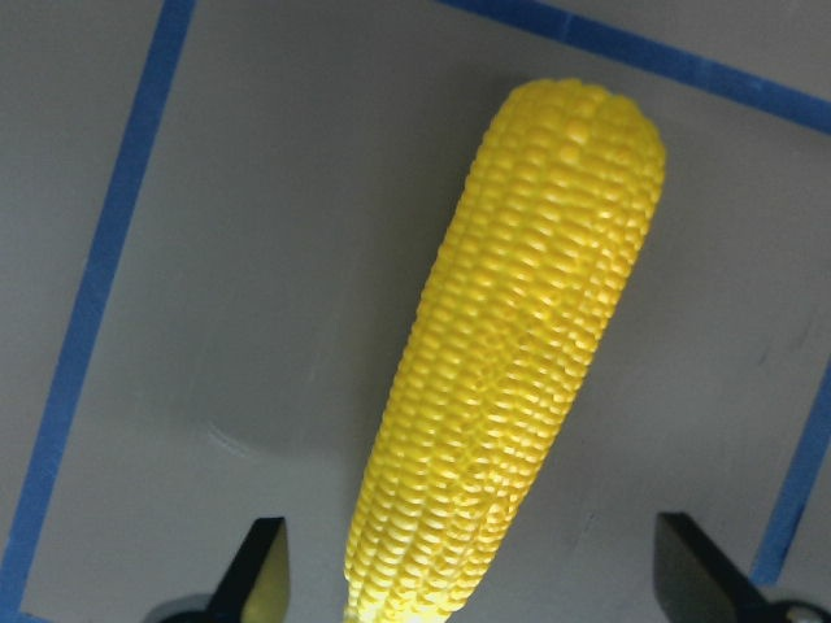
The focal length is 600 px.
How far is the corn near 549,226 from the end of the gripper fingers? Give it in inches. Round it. 3 in
